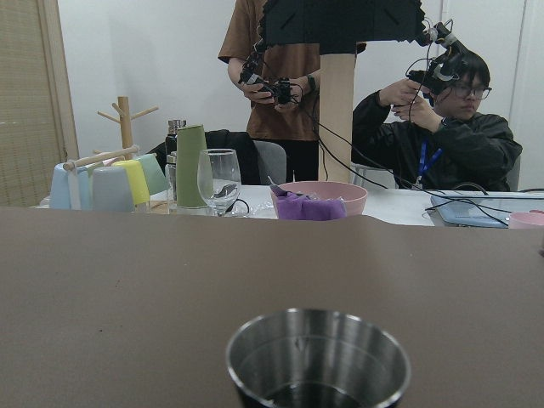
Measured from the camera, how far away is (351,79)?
1111mm

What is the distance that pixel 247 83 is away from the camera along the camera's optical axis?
4.480 feet

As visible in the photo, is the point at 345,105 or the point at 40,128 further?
the point at 40,128

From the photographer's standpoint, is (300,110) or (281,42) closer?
(281,42)

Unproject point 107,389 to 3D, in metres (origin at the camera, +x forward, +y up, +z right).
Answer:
(0.255, -0.119, -0.107)

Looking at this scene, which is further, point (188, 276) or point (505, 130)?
point (505, 130)

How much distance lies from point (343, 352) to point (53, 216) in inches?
24.77

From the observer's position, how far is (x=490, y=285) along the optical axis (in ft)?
1.270

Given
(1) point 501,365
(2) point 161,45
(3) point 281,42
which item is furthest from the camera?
(2) point 161,45

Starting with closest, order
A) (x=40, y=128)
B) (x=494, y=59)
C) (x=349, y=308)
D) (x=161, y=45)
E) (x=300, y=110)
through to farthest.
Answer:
(x=349, y=308)
(x=300, y=110)
(x=40, y=128)
(x=494, y=59)
(x=161, y=45)

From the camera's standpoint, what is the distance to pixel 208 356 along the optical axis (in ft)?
0.940

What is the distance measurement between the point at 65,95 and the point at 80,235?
1.669m

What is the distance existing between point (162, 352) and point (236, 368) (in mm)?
207

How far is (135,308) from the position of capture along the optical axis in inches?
13.86

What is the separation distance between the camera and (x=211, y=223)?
1.920ft

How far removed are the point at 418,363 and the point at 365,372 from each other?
188mm

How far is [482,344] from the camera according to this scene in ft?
0.972

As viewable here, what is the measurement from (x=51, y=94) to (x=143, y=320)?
1.771 meters

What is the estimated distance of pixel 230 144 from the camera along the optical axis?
55.07 inches

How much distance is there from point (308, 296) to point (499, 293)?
0.592 feet

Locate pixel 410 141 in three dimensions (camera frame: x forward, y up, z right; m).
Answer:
(1.431, 0.235, 0.501)

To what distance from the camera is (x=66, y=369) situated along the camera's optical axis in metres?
0.275

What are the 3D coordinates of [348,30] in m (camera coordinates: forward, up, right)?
(1.066, 0.475, 0.204)
